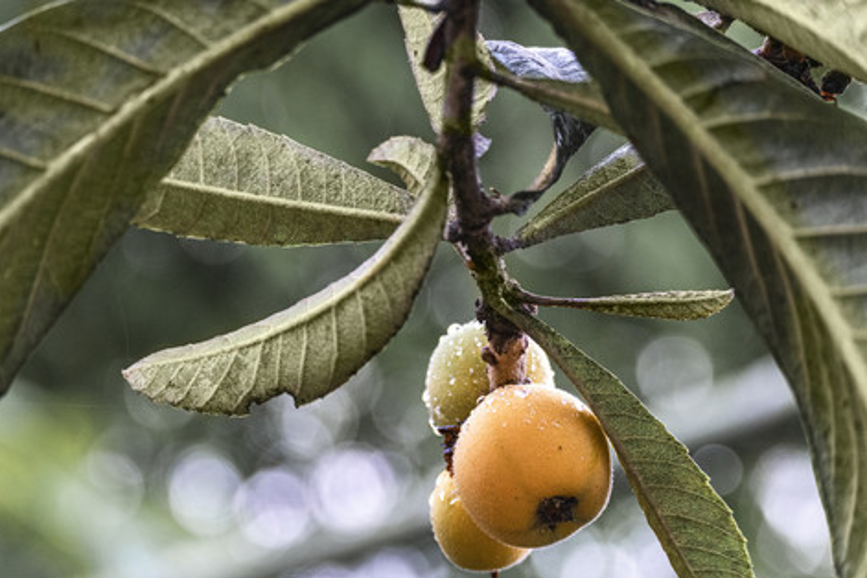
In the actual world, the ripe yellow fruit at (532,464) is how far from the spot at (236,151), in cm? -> 11 cm
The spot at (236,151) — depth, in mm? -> 436 mm
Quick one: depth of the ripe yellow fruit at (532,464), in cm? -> 42 cm
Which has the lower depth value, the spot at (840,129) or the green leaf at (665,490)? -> the spot at (840,129)
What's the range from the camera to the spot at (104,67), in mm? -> 337 mm
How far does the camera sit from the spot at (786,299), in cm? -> 33 cm
